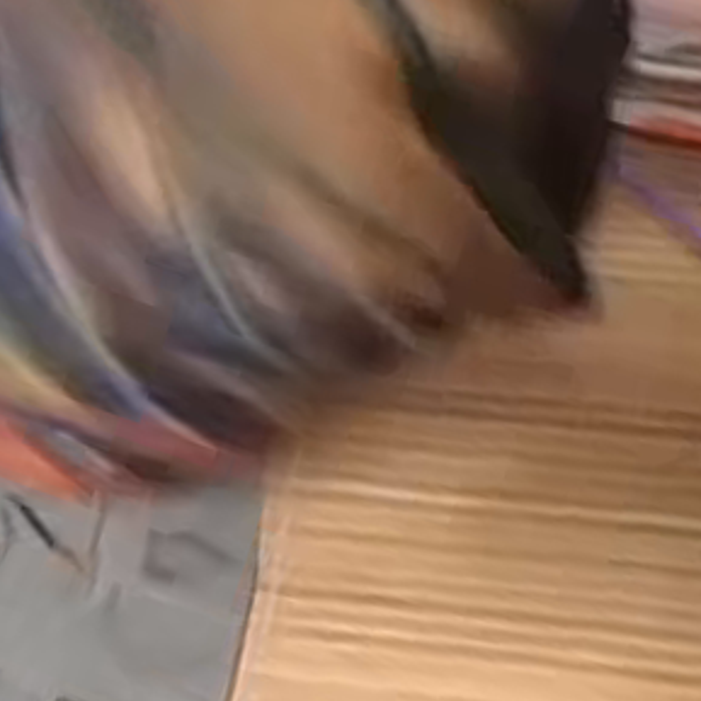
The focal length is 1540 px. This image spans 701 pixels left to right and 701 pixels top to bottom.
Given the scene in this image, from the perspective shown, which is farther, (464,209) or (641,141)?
(641,141)

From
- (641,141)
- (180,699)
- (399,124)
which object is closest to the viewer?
(399,124)

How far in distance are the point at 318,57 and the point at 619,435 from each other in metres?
0.298

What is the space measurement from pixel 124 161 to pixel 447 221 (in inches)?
2.41

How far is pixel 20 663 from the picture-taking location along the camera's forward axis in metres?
0.500

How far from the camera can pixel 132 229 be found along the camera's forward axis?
0.294 metres

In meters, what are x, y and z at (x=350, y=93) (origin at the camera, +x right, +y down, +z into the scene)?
(0.000, -0.044, 0.264)

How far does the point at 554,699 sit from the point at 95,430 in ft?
0.711

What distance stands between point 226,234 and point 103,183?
26 mm

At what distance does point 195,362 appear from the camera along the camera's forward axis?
325 millimetres

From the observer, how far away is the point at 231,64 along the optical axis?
269mm

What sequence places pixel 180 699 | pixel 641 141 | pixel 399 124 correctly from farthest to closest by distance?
pixel 641 141 > pixel 180 699 > pixel 399 124

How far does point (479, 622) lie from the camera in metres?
0.517

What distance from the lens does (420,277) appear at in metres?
0.274

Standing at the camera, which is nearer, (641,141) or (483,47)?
(483,47)

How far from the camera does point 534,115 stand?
0.281 metres

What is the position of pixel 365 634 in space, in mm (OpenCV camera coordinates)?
(5, 96, 520)

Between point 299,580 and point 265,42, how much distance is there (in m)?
0.295

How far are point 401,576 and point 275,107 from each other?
11.22 inches

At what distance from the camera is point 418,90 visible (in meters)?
0.266

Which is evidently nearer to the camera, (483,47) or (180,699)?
(483,47)

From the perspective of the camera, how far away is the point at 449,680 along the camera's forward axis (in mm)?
511

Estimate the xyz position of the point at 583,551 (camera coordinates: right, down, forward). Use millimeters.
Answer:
(79, 68, 523)
